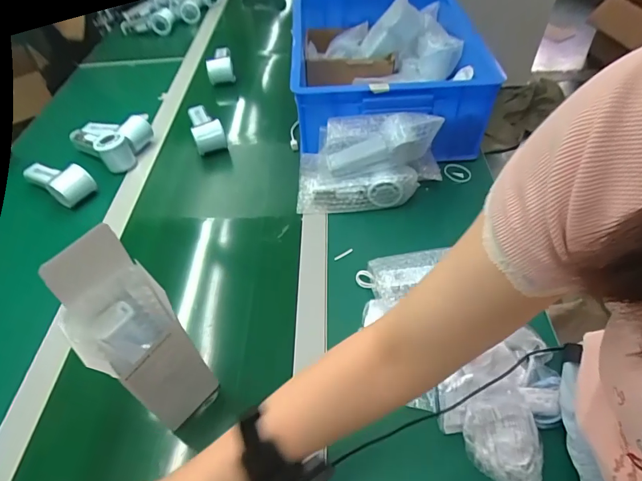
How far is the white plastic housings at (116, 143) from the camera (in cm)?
80.7
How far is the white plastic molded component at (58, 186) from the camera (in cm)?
72.4
